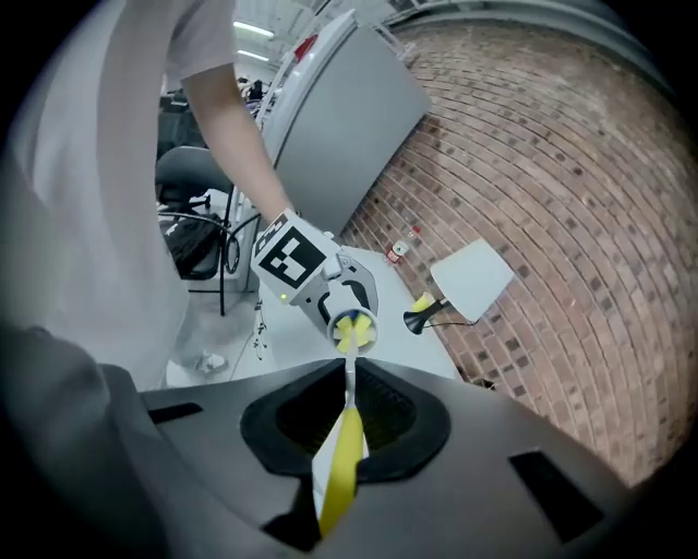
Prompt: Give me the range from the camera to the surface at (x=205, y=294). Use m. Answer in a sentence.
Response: Its depth is about 0.855 metres.

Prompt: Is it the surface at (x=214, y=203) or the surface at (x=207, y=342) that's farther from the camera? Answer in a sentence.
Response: It would be the surface at (x=214, y=203).

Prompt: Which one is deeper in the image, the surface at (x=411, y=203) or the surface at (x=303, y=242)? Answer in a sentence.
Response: My answer is the surface at (x=411, y=203).

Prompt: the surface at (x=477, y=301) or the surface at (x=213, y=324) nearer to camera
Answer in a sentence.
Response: That would be the surface at (x=477, y=301).

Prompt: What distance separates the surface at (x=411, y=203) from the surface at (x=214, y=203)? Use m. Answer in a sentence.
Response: They're about 1.846 metres apart.

